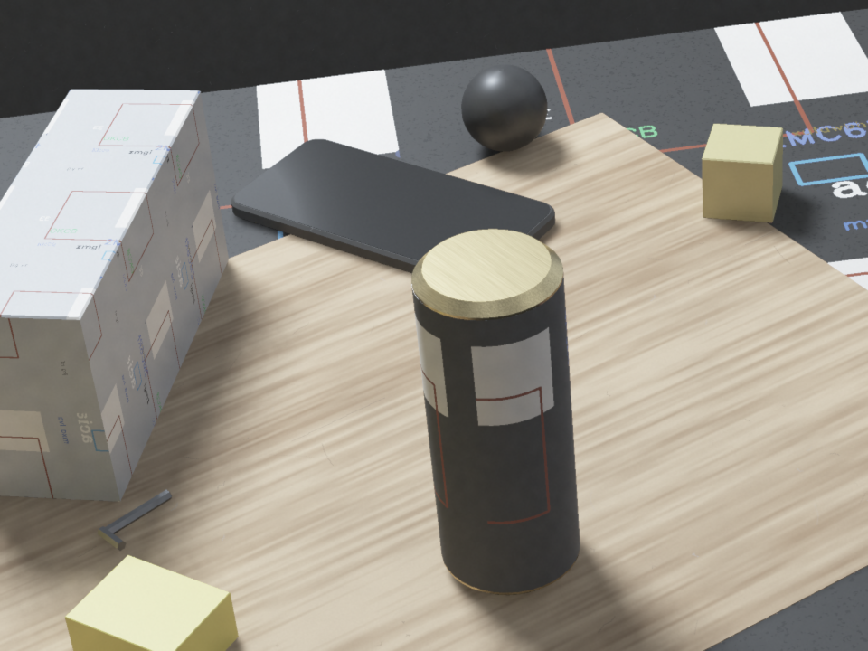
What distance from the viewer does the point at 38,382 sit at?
830 mm

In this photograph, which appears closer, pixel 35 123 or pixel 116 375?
pixel 116 375

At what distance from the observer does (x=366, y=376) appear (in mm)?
916

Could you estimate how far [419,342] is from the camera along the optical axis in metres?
0.748

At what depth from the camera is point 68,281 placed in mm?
829

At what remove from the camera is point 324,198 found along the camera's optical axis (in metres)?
1.023

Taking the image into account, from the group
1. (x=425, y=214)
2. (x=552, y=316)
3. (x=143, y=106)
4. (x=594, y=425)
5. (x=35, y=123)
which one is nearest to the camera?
(x=552, y=316)

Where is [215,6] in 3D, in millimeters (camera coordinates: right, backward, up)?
(-135, -1313, 197)

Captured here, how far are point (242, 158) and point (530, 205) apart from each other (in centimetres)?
16.4

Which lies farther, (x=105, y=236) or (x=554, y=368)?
(x=105, y=236)

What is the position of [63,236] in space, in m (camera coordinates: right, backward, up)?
(-0.149, -0.857, 0.036)

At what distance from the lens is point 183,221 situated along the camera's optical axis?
93.0 centimetres

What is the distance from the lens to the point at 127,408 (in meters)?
0.865

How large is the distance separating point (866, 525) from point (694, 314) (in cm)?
15.6

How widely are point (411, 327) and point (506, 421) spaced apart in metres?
0.205

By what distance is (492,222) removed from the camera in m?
0.993

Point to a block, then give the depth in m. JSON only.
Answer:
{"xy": [742, 173], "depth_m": 0.975}

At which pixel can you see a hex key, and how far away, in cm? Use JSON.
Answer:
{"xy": [131, 518], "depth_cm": 84.7}

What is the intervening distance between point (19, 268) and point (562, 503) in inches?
9.33
